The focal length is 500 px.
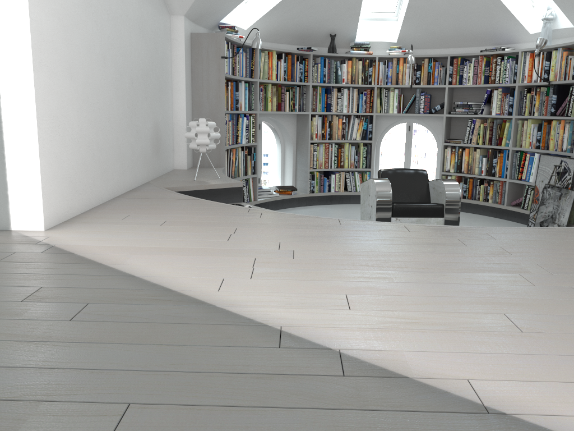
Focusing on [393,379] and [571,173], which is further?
[571,173]

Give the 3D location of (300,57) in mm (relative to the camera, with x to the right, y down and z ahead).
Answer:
(180, -1873, 6515)

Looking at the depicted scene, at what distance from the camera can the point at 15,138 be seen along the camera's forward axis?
2.36 metres

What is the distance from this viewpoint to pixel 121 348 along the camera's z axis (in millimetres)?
1263

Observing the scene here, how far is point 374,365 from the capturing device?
120 cm

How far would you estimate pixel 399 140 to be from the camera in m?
31.3

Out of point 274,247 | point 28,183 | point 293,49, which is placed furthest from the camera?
point 293,49

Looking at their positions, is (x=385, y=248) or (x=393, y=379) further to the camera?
(x=385, y=248)

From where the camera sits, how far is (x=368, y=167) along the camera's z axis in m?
7.02

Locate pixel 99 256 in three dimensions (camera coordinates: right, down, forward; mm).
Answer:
(-770, 228, 2041)

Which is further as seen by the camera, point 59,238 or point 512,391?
point 59,238

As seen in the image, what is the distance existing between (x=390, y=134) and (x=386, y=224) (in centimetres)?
2937

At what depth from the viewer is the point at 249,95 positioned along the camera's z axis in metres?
5.98

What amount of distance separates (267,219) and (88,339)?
1560mm

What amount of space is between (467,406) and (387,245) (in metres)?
1.26

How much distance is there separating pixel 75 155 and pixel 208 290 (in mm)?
1528

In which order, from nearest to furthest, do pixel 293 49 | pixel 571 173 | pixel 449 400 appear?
pixel 449 400 < pixel 571 173 < pixel 293 49

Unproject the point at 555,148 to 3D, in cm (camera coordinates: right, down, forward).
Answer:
(299, -58, 554)

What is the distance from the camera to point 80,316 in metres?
1.45

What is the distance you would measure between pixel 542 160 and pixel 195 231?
4.63 m

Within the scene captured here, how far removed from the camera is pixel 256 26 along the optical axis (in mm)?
6050

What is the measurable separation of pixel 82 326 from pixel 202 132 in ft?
9.64

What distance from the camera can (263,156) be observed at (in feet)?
90.6
